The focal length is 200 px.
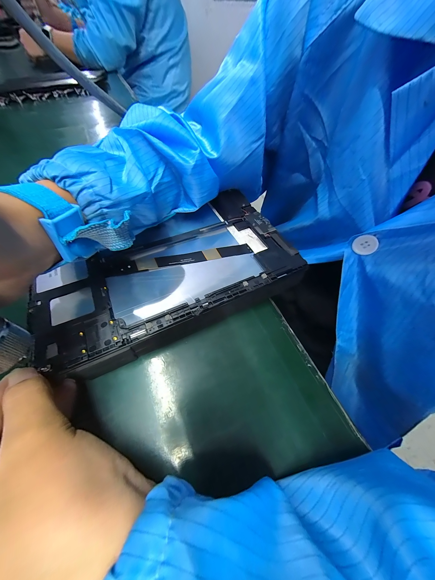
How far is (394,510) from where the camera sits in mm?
87

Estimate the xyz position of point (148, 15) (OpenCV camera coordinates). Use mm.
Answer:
(-242, -959, 708)

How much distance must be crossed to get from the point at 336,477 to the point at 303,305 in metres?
0.223

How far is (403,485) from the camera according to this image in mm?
101

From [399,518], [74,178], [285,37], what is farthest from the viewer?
[285,37]

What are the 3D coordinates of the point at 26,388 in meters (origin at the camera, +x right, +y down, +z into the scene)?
(-0.101, 0.052, 0.108)

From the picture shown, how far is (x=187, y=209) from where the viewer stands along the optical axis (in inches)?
8.70

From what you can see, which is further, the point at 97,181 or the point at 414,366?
the point at 414,366

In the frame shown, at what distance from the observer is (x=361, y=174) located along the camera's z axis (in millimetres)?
169

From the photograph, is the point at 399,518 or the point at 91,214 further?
the point at 91,214

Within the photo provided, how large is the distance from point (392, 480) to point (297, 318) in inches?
8.53

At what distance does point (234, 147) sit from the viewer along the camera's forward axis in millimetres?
209

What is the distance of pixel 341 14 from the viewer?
5.80 inches

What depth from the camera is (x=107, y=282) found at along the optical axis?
7.24 inches

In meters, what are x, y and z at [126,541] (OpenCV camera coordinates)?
(-0.029, 0.081, 0.065)

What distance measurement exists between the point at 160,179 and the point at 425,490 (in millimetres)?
274

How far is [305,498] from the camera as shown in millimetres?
112

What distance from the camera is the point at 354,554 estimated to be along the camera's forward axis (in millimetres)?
87

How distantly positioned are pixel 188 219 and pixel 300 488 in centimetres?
25.2

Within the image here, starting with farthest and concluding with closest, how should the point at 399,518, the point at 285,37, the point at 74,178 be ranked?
the point at 285,37, the point at 74,178, the point at 399,518

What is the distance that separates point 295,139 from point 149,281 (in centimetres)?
22.1

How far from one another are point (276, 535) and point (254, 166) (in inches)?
11.39

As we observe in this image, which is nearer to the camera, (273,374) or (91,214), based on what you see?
(91,214)
